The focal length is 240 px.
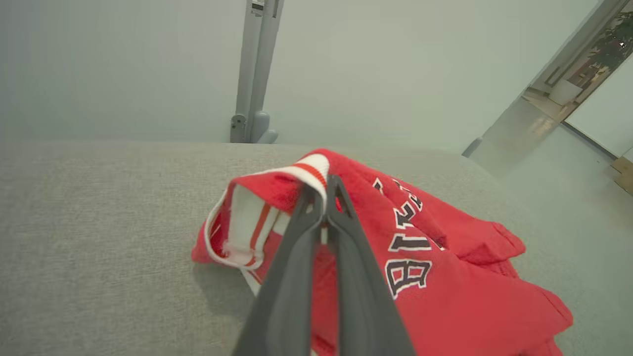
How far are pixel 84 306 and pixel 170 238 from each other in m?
0.071

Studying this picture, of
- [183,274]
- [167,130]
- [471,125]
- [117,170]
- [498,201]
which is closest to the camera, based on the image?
[183,274]

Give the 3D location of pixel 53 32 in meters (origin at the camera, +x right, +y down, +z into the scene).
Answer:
(-0.444, -0.232, 0.378)

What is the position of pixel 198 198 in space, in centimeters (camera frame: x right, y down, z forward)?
(-12.6, 2.9, 25.7)

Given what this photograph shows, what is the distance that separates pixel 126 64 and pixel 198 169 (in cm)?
33.8

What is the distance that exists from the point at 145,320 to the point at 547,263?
0.548 m

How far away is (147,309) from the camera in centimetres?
17.1

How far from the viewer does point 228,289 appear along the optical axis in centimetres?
19.9

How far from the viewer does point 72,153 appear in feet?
0.837

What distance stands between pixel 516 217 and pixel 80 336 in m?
0.618

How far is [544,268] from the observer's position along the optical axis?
0.370 m

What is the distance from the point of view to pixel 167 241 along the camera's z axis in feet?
0.696

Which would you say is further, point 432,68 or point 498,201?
point 432,68

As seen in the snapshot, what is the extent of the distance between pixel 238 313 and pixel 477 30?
85.2cm

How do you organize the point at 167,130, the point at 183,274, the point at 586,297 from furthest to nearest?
the point at 167,130
the point at 586,297
the point at 183,274

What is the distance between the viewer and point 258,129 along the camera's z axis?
2.176 ft

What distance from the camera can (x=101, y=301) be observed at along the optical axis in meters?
0.165

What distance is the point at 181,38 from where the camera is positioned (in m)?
0.450

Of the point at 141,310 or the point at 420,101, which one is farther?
the point at 420,101

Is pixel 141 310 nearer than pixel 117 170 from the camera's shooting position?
Yes

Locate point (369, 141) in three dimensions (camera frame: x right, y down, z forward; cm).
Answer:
(18.0, -10.4, 84.3)

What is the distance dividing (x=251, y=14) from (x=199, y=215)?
1.353ft

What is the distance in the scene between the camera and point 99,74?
0.444 m
